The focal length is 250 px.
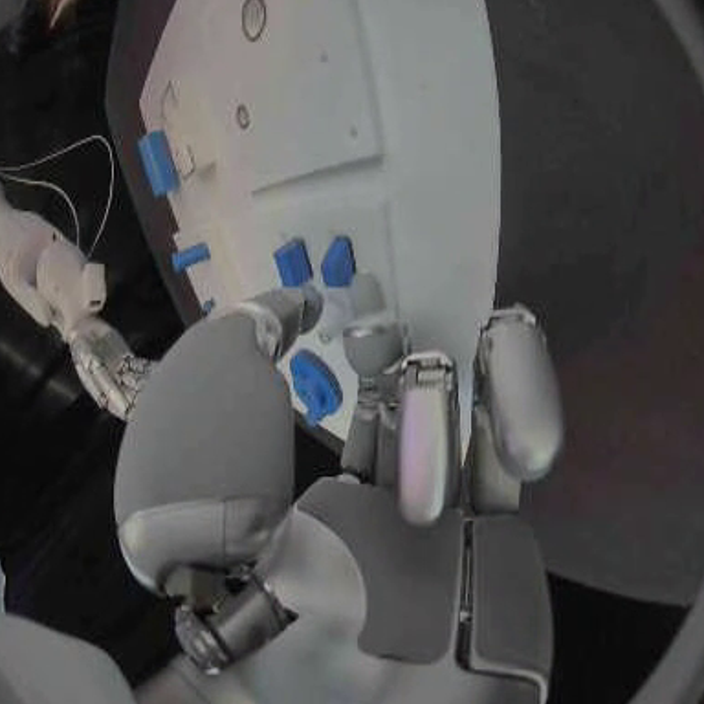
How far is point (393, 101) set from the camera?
87 mm

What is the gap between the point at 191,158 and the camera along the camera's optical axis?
15.8cm

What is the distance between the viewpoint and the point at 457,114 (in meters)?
0.08

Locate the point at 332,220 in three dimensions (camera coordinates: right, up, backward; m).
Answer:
(-0.010, 0.057, -0.129)

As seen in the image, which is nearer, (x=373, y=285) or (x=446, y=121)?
(x=446, y=121)

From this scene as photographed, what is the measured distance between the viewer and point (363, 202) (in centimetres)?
11.7

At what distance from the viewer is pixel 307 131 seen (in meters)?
0.11

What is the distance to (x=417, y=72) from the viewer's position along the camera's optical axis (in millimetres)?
75

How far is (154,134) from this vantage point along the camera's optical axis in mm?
185

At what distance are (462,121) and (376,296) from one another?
0.262ft

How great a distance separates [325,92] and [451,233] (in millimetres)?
80

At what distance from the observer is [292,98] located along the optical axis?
10.2cm

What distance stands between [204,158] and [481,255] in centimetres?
21.3

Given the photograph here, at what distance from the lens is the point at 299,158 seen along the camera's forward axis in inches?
4.73

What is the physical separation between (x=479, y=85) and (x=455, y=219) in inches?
1.85

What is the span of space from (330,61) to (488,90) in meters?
0.07

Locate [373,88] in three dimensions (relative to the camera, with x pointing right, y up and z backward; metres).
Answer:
(0.011, 0.091, -0.086)

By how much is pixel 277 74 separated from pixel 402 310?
129 millimetres

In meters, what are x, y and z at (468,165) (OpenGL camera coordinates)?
(0.049, 0.060, -0.086)

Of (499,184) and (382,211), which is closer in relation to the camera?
(499,184)

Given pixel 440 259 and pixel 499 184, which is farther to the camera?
pixel 440 259
